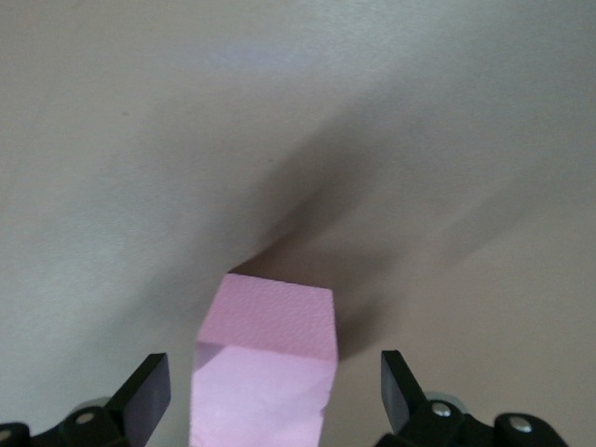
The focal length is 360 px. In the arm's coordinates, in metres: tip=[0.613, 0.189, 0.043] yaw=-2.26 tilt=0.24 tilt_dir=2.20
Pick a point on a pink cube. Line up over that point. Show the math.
Pink cube: at (270, 345)
Where the gripper would land: (276, 356)
Error right in the image ≈ -0.001 m
Error up in the image ≈ 0.014 m
Image right, in the arm's axes = (cos(yaw), sin(yaw)) = (cos(-2.26), sin(-2.26)) = (-0.636, -0.772)
Image up, in the arm's axes = (-sin(yaw), cos(yaw)) = (0.772, -0.636)
Move = error right × image right + error up × image up = -0.001 × (-0.636, -0.772) + 0.014 × (0.772, -0.636) = (0.011, -0.008) m
Target = tip + move = (0.613, 0.189) + (0.011, -0.008) = (0.624, 0.181) m
Distance to move = √(0.011² + (-0.008)²) = 0.014 m
Lined up to begin with (within 0.02 m)? 0.014 < 0.02, so yes
